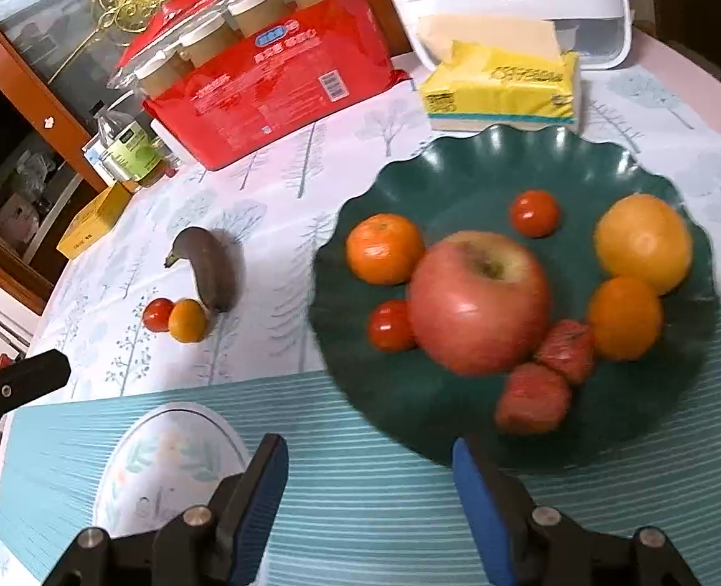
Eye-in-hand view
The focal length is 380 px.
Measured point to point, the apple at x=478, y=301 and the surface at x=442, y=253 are 2.7 cm apart.
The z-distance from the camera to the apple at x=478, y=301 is 14.7 cm.
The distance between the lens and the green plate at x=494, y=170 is 25.4 cm.
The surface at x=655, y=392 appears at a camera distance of 12.5 cm.
